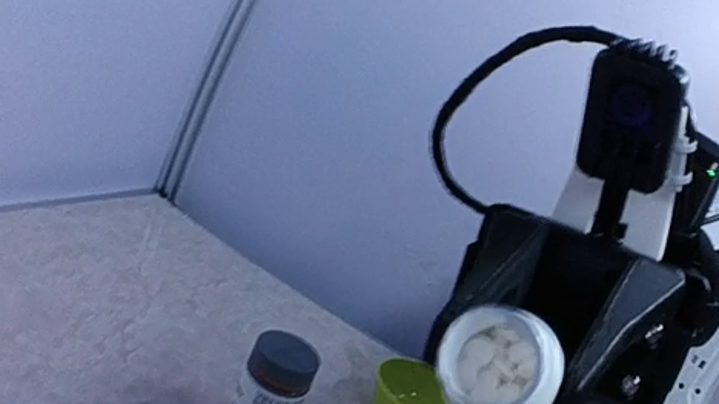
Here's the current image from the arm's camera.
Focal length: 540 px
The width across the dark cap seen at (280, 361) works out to 0.05 meters.
